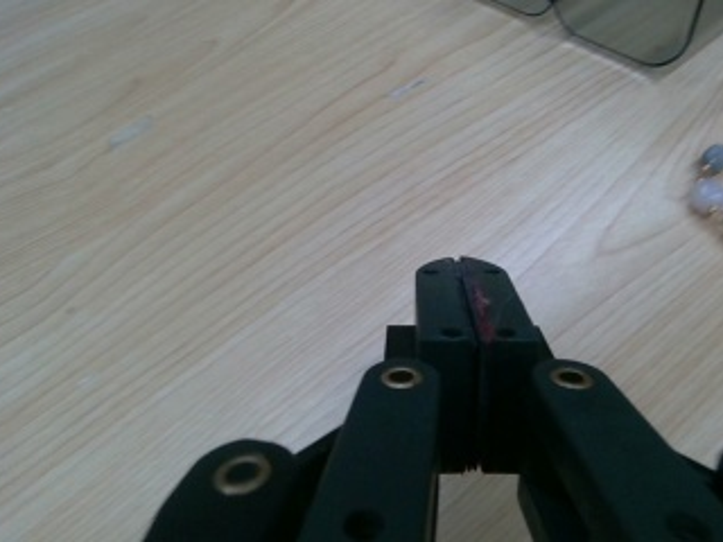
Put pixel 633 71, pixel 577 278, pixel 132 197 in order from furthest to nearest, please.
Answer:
pixel 132 197 → pixel 633 71 → pixel 577 278

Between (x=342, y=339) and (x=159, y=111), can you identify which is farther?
(x=159, y=111)

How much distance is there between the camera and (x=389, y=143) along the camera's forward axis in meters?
0.19

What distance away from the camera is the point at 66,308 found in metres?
0.18

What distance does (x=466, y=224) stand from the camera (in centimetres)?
15.7

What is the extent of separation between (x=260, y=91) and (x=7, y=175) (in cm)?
11.7

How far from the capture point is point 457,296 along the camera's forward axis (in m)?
0.09

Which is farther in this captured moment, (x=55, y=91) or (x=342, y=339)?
(x=55, y=91)

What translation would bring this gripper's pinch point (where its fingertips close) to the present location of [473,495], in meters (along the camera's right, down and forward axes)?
(0.006, 0.046, 0.001)

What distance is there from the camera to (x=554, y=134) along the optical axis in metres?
0.17

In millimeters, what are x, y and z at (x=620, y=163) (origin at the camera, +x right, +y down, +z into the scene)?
(86, -36, 154)

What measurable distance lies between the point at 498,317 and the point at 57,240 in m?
0.18

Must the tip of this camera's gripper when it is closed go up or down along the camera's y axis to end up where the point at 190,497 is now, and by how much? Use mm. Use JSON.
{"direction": "down", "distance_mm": 17}

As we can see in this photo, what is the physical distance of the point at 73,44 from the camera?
0.958ft

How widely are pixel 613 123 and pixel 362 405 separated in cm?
15.0

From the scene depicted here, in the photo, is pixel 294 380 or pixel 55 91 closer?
pixel 294 380

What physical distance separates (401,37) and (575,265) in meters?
0.14

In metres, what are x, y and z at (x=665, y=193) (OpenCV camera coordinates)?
(0.095, -0.024, 0.144)

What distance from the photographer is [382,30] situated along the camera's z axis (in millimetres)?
229

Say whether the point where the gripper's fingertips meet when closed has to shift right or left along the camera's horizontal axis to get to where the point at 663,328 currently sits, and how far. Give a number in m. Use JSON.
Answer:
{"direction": "right", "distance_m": 0.059}

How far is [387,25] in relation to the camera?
9.09 inches

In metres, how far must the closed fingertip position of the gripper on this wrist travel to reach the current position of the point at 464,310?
0.03

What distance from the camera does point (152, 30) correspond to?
28.0 cm

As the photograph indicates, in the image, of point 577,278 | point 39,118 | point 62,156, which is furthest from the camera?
point 39,118

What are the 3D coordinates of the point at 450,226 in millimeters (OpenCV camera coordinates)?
(29, -14, 158)

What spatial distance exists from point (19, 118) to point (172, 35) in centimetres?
8.6

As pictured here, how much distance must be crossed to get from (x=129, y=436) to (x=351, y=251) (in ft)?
0.27
